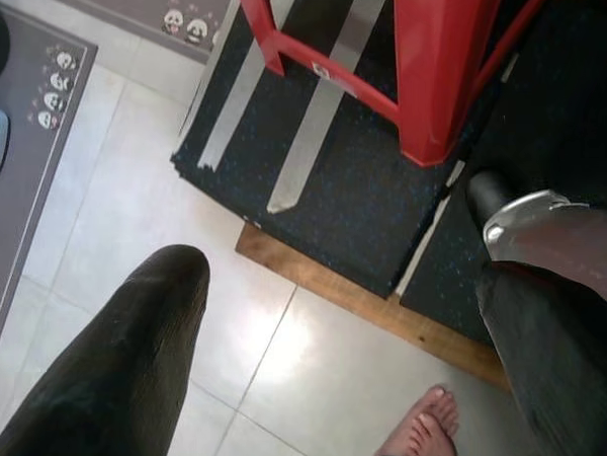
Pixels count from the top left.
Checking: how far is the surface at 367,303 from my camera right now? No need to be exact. ~66 cm
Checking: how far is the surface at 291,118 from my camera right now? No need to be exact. ~64 cm
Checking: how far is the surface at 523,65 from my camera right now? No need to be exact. ~56 cm
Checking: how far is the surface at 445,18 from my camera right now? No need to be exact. ~25 cm
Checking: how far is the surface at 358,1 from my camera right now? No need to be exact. ~62 cm
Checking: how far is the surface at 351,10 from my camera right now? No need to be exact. ~62 cm
